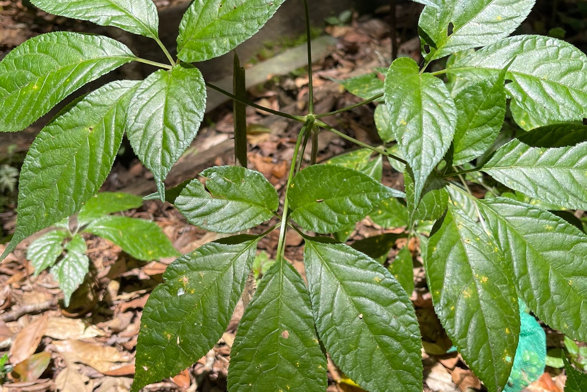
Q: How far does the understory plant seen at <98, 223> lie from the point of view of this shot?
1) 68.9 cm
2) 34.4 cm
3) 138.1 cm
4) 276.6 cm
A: 1) 68.9 cm
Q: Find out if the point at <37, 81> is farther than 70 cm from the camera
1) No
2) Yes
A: 1) No
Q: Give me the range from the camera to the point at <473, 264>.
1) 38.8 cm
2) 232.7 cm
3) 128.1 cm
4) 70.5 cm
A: 1) 38.8 cm
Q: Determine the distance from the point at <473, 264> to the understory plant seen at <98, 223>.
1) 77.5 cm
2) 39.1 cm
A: 2) 39.1 cm
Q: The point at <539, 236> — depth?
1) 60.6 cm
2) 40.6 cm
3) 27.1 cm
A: 2) 40.6 cm
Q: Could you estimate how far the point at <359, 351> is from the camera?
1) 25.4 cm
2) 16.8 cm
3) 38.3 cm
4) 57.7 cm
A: 3) 38.3 cm
